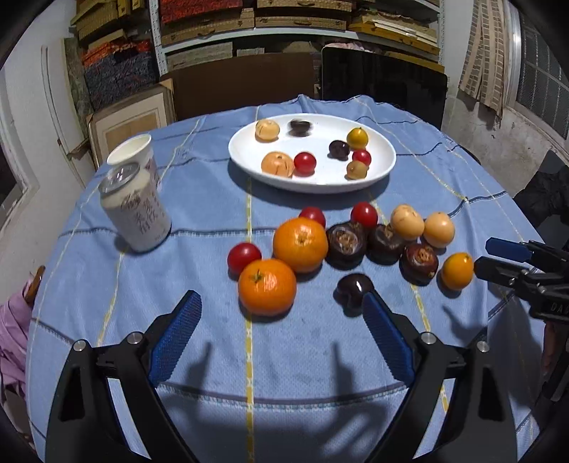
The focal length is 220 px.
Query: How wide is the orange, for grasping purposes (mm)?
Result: Just about 43 millimetres.
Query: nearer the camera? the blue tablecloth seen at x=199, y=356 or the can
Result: The closer one is the blue tablecloth.
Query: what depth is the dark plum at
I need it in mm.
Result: Its depth is about 161 millimetres.
